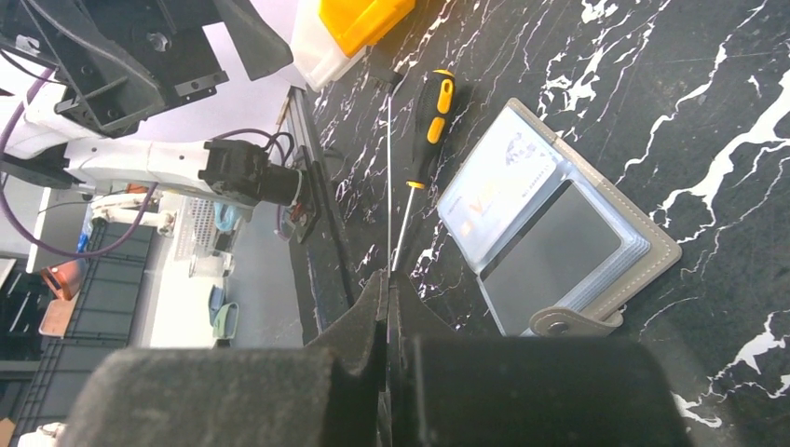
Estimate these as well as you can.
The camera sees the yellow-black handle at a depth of three hundred thirty-eight millimetres.
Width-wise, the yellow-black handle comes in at twenty-six millimetres.
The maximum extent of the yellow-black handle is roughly ninety-nine millimetres.
